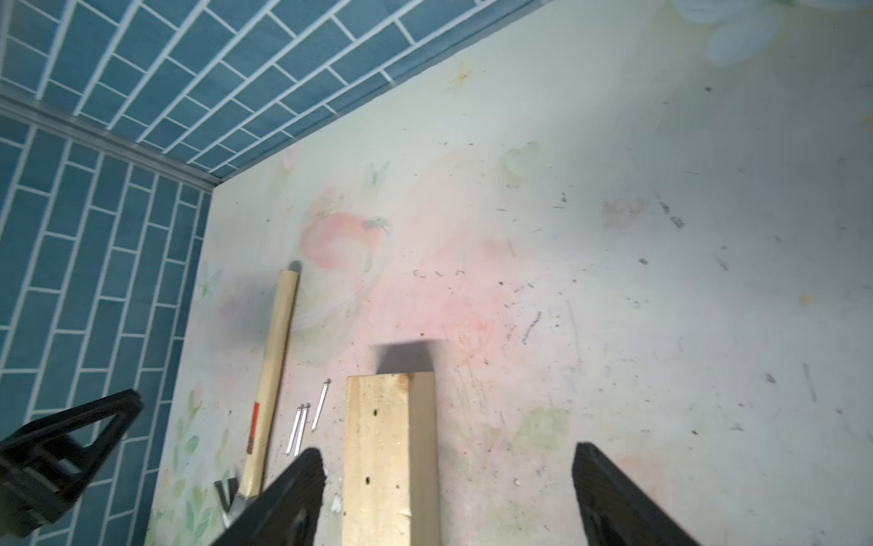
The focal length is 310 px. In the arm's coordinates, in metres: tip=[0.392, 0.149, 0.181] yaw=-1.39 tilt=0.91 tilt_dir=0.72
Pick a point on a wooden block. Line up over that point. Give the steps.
Wooden block: pixel (389, 448)
Spot straight below the gripper: (566, 412)
Error right in the picture ~ -0.140 m
Error up in the picture ~ -0.032 m
Picture right, in the arm's axes = (cos(yaw), sin(yaw)) = (cos(-1.39), sin(-1.39)) = (0.180, -0.984)
Picture up, in the arm's axes = (-sin(yaw), cos(yaw)) = (0.984, 0.180)
Move = error right * picture right + error up * picture up = -0.140 * (0.180, -0.984) + (-0.032) * (0.984, 0.180) = (-0.057, 0.132) m
Target = tip + move = (0.392, 0.149) + (-0.057, 0.132) = (0.335, 0.281) m
Distance to move = sqrt((-0.057)**2 + 0.132**2) = 0.144 m
Lined up already (within 0.02 m)? 0.144 >= 0.02, so no
